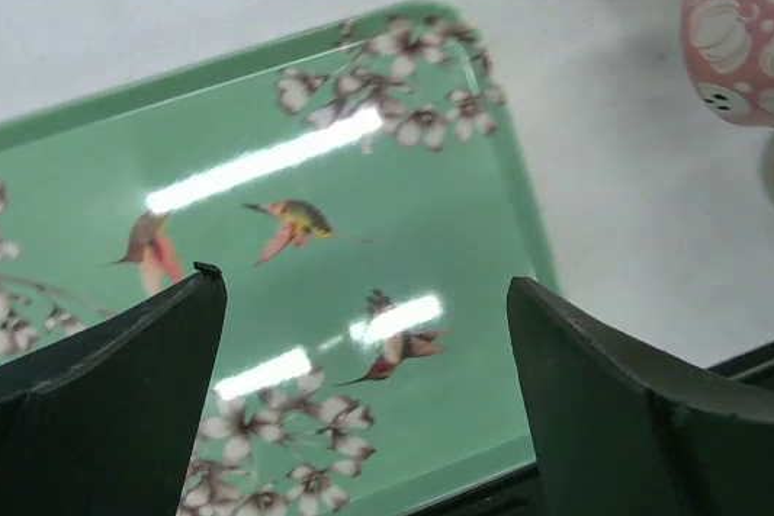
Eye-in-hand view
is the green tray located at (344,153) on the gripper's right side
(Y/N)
N
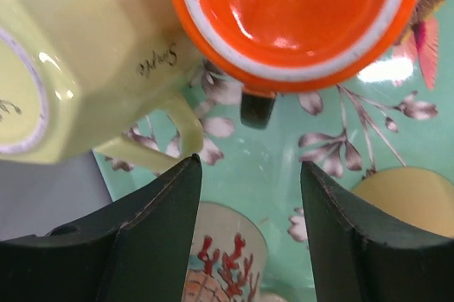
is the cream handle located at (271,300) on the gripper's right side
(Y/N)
Y
